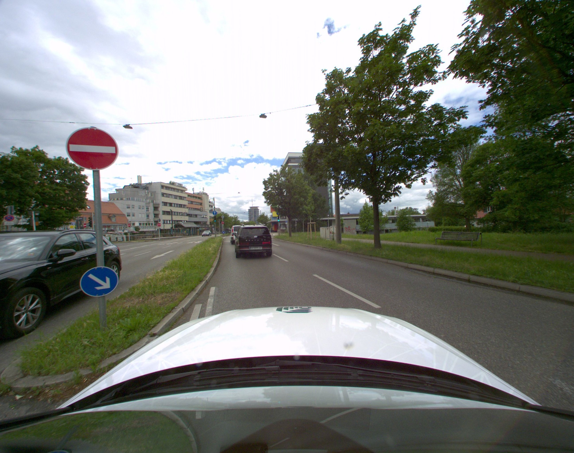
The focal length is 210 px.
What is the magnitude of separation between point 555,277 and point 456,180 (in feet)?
134

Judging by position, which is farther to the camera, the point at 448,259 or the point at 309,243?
the point at 309,243

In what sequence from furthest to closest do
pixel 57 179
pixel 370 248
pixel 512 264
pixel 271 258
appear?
pixel 57 179 > pixel 370 248 > pixel 271 258 > pixel 512 264

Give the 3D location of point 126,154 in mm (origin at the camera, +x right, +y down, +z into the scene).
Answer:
(-2611, -1101, 3403)

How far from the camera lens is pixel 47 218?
24118mm

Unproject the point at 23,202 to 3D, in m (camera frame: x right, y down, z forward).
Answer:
(-26.50, -2.23, 21.25)

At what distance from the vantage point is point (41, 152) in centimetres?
281

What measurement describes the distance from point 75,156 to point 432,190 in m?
47.6

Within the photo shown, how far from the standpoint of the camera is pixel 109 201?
75.9 m

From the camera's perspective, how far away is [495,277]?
535 centimetres

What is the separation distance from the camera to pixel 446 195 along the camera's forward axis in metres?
40.0

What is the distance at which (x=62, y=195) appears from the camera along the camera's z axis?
25361mm

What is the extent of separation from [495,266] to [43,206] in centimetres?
3729

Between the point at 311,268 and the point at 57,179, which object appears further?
the point at 57,179

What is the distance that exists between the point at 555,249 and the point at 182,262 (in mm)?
15619

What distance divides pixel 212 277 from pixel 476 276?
292 inches

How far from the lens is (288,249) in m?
14.5

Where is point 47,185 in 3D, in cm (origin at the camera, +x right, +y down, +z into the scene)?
(-2703, -434, 2385)

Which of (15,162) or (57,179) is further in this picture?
(57,179)

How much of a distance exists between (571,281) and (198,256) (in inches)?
431

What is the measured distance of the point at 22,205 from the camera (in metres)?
21.0

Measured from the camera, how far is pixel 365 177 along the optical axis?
1210 centimetres

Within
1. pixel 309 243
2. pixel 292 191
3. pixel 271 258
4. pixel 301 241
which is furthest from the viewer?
pixel 292 191
